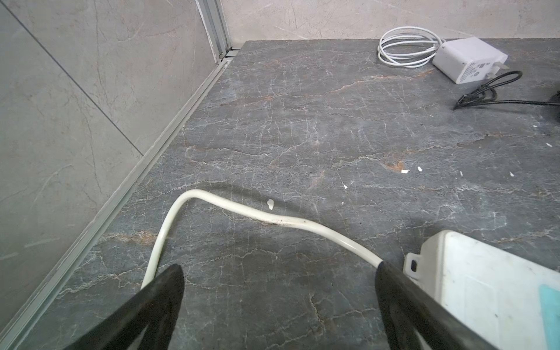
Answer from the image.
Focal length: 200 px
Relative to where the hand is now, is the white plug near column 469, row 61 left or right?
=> Right
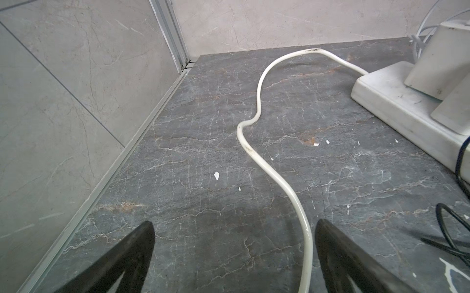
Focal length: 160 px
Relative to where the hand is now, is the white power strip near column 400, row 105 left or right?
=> Right
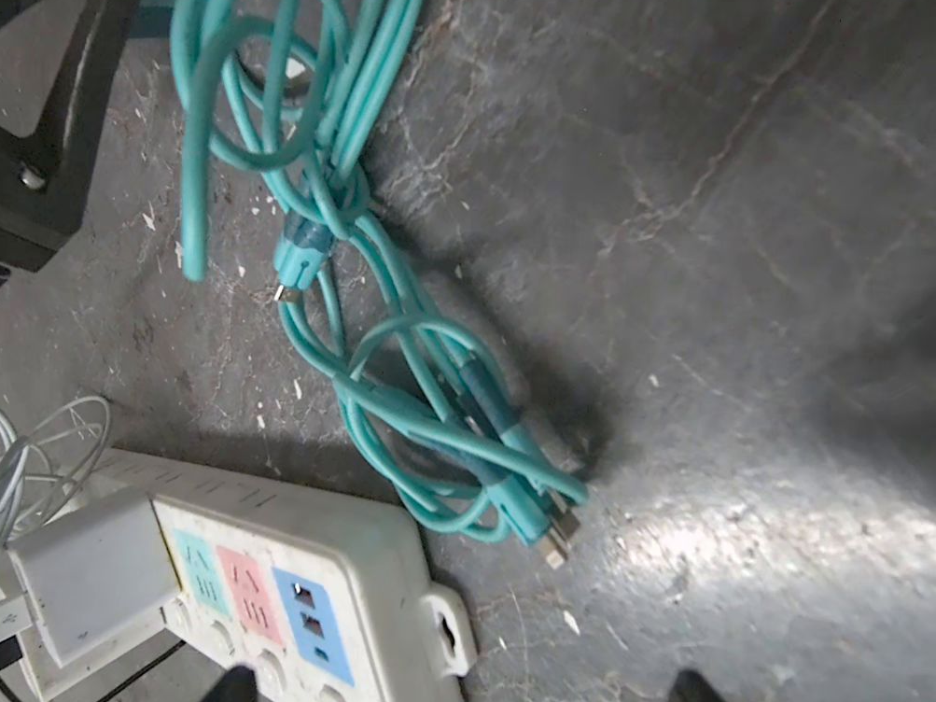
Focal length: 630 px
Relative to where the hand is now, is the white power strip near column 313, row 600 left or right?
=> Left
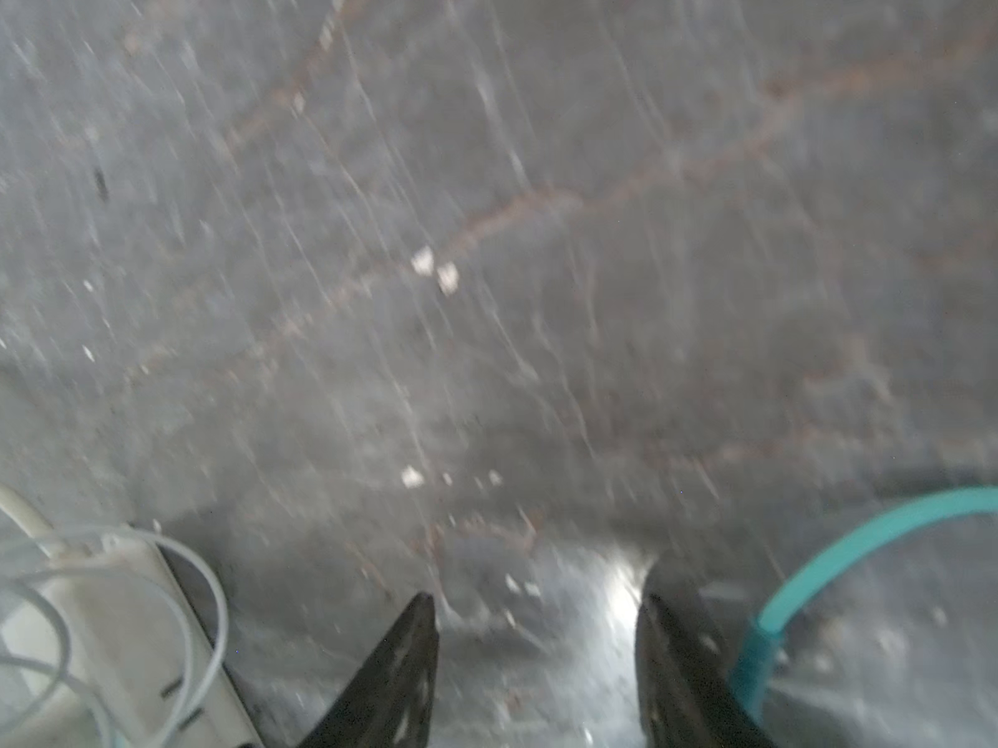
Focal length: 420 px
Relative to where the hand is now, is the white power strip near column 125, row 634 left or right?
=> Left
